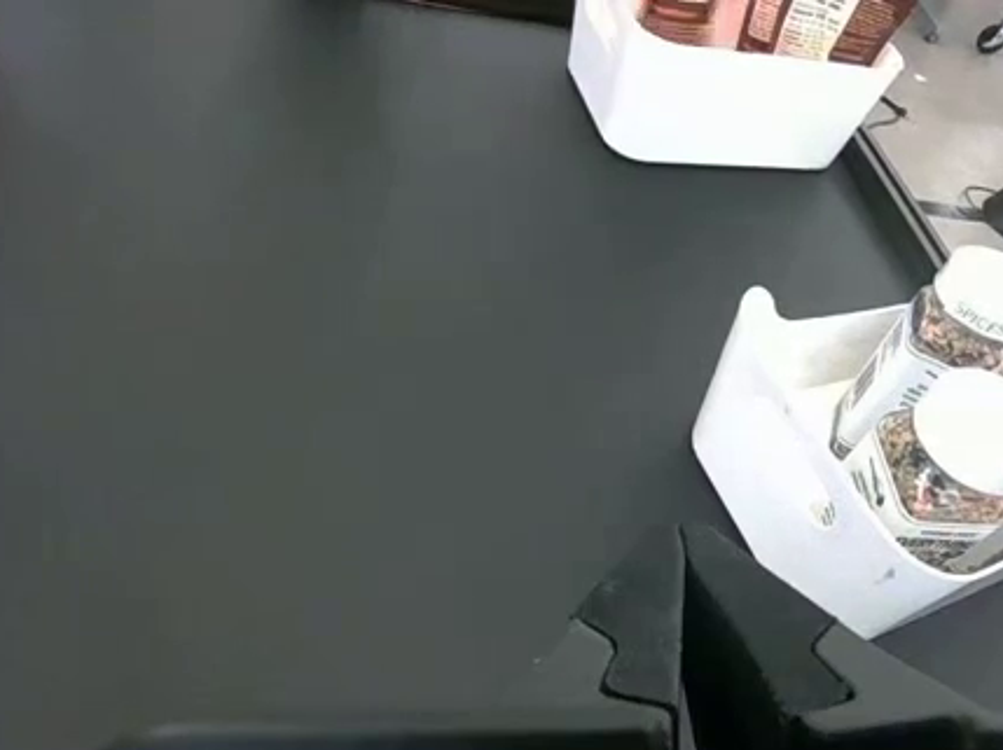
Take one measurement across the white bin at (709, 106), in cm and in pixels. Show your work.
Actual size: about 20.1 cm
Edge pixels: (569, 69), (862, 119)
Size in the image = sqrt((862 - 569)^2 + (119 - 69)^2) = 297 px
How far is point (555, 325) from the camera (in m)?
0.380
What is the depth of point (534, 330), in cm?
37.4
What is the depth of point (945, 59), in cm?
292.5
